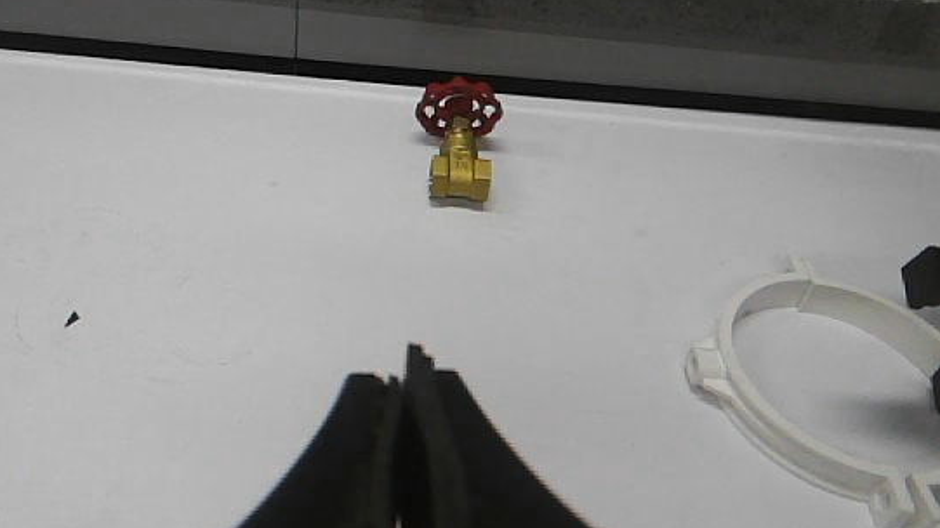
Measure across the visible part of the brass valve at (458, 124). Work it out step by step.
Actual span ≈ 7.0 cm
Edge pixels: (452, 195), (462, 79)
Span in pixels = √((462 − 452)² + (195 − 79)²) = 116 px
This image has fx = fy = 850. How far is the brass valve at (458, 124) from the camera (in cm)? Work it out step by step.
Distance = focal length × actual span / span in pixels = 850 × 7.0 / 116 = 51.3 cm
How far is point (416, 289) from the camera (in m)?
0.441
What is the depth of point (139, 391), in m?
0.379
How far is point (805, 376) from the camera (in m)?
0.420
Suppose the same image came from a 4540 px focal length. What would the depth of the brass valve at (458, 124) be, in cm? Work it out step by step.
Distance = focal length × actual span / span in pixels = 4540 × 7.0 / 116 = 274.0 cm
